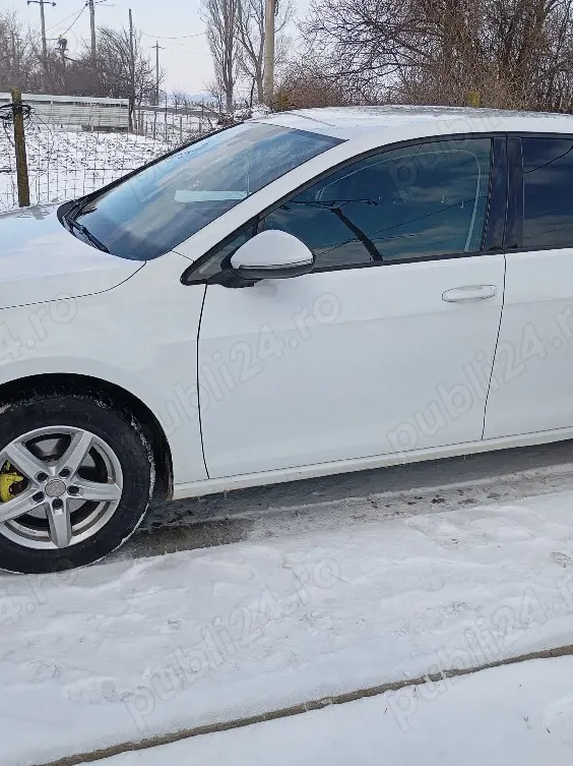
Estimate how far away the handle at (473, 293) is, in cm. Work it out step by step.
Edge pixels: (441, 296), (497, 290)
Physical size ≈ 19.6 cm
Apparent size = sqrt((497 - 441)^2 + (296 - 290)^2) = 56 px
Focal length ≈ 820 px
Depth = focal length * physical size / apparent size = 820 * 19.6 / 56 = 287.0 cm
